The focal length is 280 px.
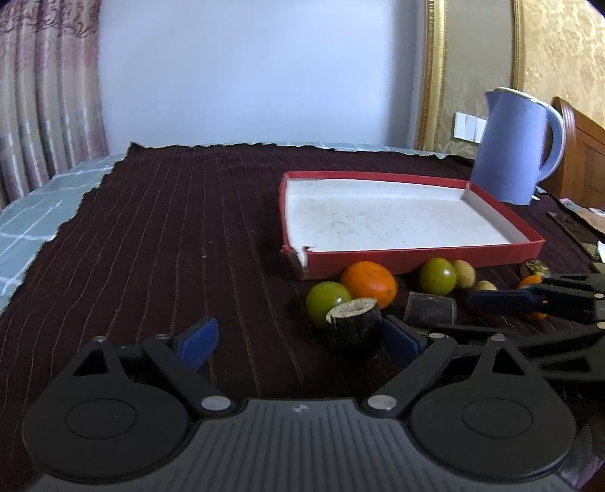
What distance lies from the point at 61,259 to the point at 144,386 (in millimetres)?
298

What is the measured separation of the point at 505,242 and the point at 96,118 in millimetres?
1351

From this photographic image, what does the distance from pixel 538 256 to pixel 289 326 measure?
1.152 ft

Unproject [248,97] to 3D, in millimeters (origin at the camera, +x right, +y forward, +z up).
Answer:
(-175, 857, 529)

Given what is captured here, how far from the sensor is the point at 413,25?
66.8 cm

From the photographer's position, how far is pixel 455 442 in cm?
4.1

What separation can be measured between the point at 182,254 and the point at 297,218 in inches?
5.49

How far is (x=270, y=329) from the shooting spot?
0.193 metres

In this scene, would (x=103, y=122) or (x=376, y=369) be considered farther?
(x=103, y=122)

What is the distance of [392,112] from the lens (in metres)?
0.863

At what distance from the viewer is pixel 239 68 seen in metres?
0.801

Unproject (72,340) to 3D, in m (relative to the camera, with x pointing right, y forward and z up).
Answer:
(-0.170, 0.152, -0.066)

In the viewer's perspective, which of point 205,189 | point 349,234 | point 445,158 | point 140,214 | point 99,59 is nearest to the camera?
point 349,234

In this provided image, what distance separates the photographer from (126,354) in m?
0.079

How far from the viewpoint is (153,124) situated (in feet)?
2.960

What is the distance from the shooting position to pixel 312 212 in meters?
0.347

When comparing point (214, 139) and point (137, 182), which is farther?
point (214, 139)

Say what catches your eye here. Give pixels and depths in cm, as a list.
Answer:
- dark striped cloth (170, 235): 29.3 cm
- red tray (416, 257): 23.4 cm
- blue kettle (518, 151): 39.3 cm
